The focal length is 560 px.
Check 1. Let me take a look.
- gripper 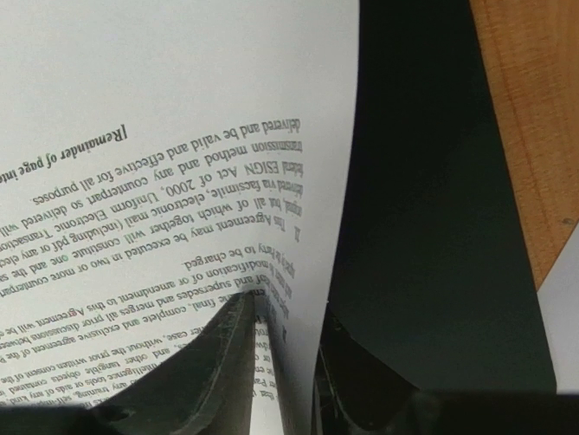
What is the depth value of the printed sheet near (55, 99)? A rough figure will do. 12 centimetres.
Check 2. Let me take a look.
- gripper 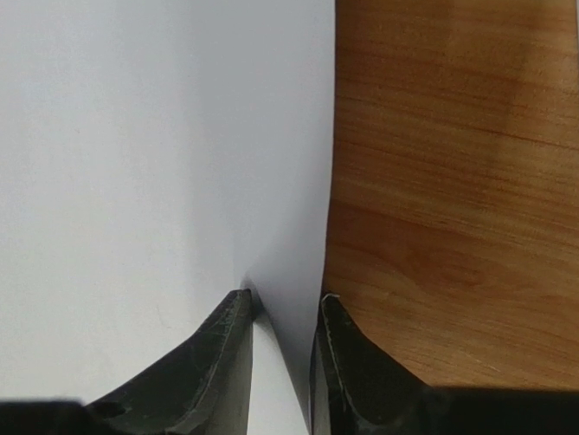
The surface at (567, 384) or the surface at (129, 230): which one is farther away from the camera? The surface at (129, 230).
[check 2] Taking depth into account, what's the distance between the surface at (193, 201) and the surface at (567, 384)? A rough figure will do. 11 centimetres.
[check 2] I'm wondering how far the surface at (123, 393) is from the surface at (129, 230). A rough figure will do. 9 centimetres.
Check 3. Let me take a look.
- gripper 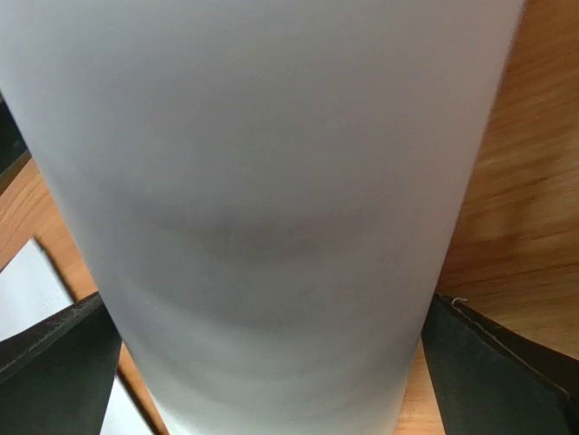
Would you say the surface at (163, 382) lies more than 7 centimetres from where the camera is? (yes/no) Yes.
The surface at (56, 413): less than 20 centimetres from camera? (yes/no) Yes.
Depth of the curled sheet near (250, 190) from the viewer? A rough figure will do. 9 centimetres.
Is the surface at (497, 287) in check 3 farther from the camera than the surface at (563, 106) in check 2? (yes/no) Yes.
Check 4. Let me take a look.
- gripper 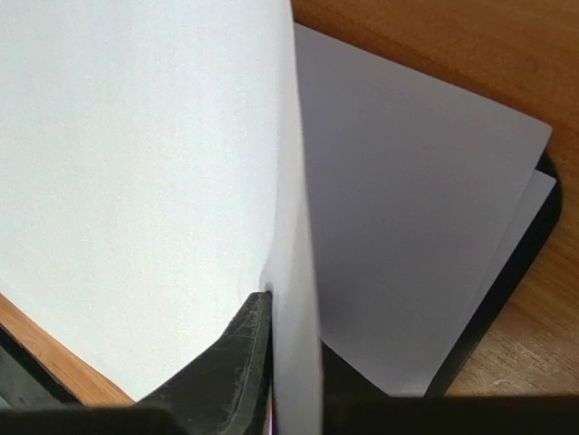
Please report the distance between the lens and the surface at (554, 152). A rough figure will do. 9 centimetres.
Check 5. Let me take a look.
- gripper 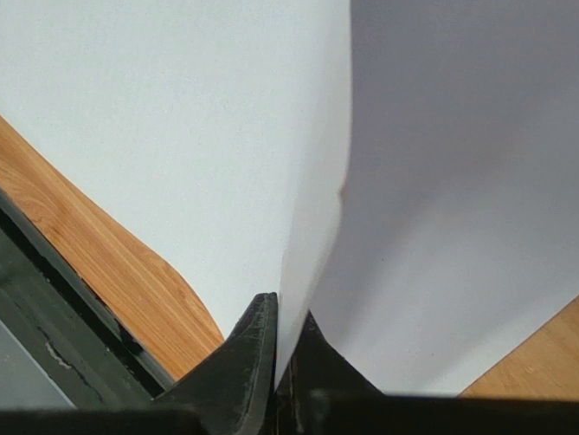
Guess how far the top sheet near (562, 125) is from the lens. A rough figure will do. 14 centimetres.
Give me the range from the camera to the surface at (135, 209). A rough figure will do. 28 centimetres.
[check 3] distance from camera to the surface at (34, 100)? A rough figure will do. 8 centimetres.
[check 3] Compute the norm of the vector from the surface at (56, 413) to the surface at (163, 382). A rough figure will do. 3 centimetres.
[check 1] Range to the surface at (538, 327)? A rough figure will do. 15 centimetres.
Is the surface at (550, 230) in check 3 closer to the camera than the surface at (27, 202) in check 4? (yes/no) Yes.
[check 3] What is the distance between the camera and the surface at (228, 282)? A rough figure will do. 10 centimetres.
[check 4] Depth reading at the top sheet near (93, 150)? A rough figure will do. 17 centimetres.
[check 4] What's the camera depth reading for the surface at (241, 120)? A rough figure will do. 12 centimetres.
